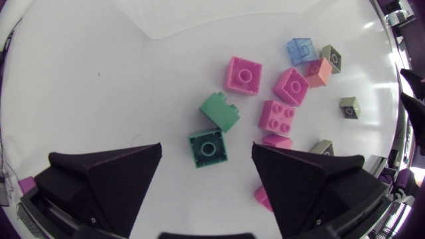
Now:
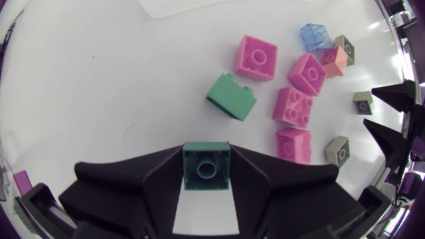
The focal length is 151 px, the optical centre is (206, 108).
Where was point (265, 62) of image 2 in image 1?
[251, 80]
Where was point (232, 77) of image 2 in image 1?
[221, 95]
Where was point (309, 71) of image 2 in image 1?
[292, 84]
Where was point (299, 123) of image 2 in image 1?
[281, 131]
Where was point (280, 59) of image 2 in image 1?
[266, 73]
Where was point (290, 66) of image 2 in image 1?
[276, 79]
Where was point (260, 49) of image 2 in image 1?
[246, 68]
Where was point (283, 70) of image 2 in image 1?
[270, 82]
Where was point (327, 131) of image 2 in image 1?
[312, 135]
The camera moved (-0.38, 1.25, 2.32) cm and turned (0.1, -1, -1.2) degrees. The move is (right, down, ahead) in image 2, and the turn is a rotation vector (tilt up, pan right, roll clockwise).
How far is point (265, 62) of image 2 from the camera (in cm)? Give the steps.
Same point in image 1: (251, 80)
Lens distortion: too large to triangulate
Depth by eye ≈ 11.9 cm
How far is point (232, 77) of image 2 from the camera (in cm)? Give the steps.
Same point in image 1: (221, 95)
Lens distortion: small
Corrected for the turn = (221, 95) rotated by (-0.1, 1, 1.2) degrees = (224, 96)
Disparity in y = 96 - 77 = 19 px
Pixels from centre = 96 - 108 = -12 px
Depth = (focal length * move down - pixels from centre * move ahead) / disparity = (151 * 1.25 - (-12) * 2.32) / 19 = (188.75 - (-27.84)) / 19 = 216.59 / 19 = 11.4 cm
